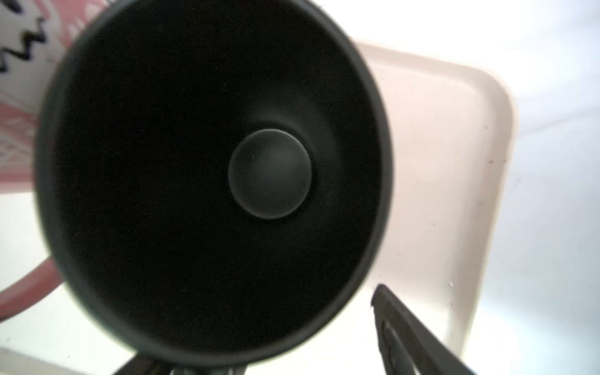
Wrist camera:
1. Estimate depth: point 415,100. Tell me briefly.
144 mm.
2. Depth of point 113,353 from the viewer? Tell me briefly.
159 mm, roughly.
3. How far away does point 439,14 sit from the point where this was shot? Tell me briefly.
Approximately 147 mm.
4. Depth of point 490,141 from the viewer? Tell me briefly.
Depth: 140 mm.
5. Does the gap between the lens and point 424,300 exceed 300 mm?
nope
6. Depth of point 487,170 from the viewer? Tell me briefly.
It's 140 mm away.
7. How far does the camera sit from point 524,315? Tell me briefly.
About 142 mm.
